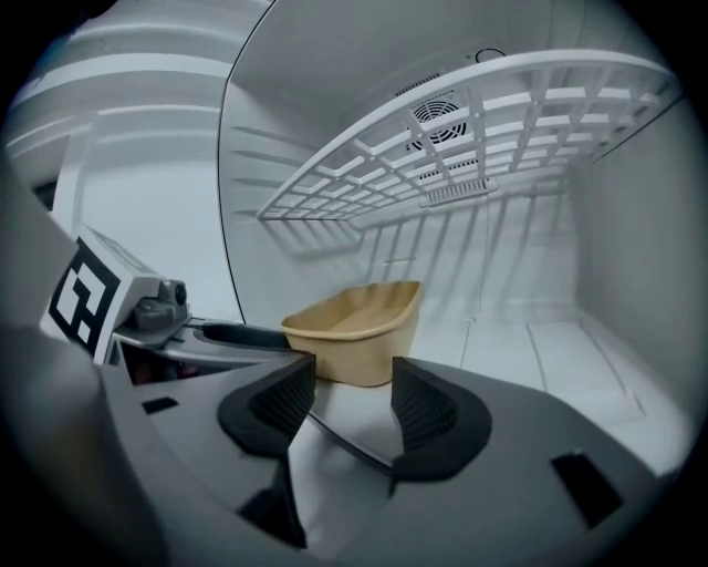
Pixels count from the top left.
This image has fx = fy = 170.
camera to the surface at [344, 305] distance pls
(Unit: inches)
Looks like 10.0 in.

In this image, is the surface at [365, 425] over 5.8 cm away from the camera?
Yes.

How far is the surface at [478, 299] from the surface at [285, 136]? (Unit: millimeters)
Looks like 360 mm.

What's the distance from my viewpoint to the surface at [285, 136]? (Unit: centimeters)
About 19.4 cm from the camera.

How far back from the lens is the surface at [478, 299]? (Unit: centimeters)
It's about 19.4 cm away.

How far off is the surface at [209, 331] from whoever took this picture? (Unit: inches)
4.4 in or so.

